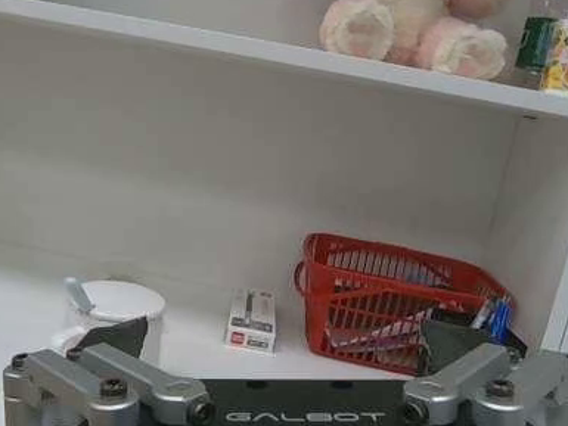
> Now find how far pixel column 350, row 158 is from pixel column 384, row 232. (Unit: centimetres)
11.7 centimetres
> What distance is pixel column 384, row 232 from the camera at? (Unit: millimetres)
837 millimetres
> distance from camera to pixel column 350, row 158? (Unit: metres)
0.818 metres
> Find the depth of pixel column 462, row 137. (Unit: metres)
0.806 metres
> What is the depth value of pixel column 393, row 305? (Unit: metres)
0.673 metres
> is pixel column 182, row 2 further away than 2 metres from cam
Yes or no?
no
